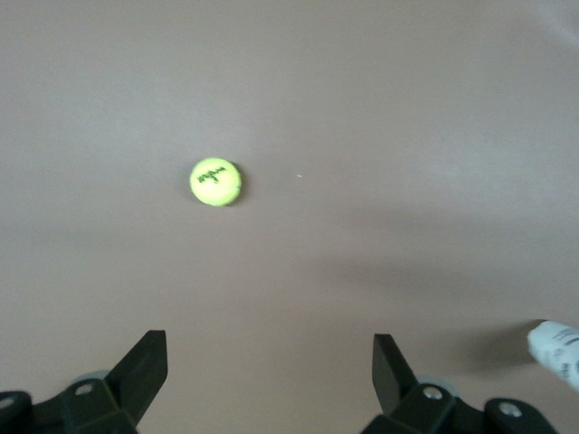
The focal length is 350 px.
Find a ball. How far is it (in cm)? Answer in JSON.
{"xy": [215, 180], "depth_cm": 48.1}
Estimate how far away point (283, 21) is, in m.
0.511
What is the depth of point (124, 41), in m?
0.515
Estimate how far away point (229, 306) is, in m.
0.569
